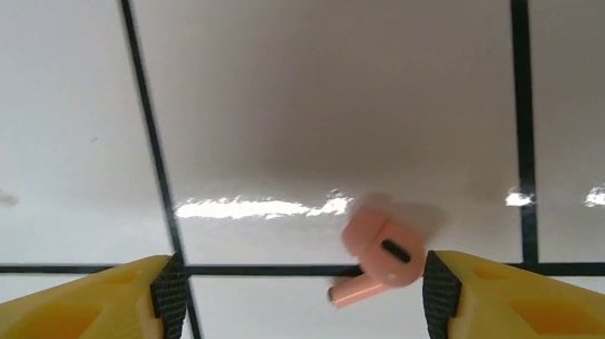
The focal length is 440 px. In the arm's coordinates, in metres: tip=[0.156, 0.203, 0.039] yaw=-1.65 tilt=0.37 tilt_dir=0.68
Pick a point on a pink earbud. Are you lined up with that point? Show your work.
Pink earbud: at (389, 251)
Where the gripper would land: (330, 216)
Gap right in the picture: about 0.016 m
Gap up in the picture: about -0.004 m
Picture right, in the arm's axes = (cos(yaw), sin(yaw)) = (cos(-1.65), sin(-1.65)) = (-0.079, -0.997)
Picture up, in the arm's axes = (-sin(yaw), cos(yaw)) = (0.997, -0.079)
Move = gap right * picture right + gap up * picture up = 0.016 * (-0.079, -0.997) + (-0.004) * (0.997, -0.079) = (-0.005, -0.016) m
New position = tip + move = (0.156, 0.203) + (-0.005, -0.016) = (0.151, 0.187) m
Distance to move = sqrt((-0.005)^2 + (-0.016)^2) = 0.017 m
Lined up (within 0.02 m)? 0.017 < 0.02, so yes
